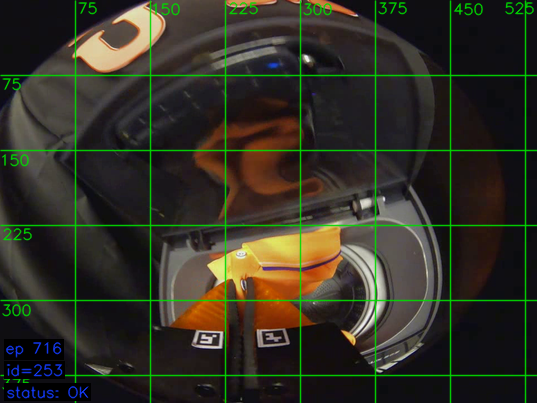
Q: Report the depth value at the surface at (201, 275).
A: 270 millimetres
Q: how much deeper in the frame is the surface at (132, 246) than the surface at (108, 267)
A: 155 millimetres
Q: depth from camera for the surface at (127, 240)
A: 526 millimetres
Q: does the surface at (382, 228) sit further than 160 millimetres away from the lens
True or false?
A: true
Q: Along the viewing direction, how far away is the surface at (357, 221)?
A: 220 millimetres
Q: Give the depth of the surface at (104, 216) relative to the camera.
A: 456 millimetres
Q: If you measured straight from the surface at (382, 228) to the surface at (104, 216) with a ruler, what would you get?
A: 797 millimetres
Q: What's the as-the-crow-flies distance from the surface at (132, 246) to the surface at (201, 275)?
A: 496 millimetres
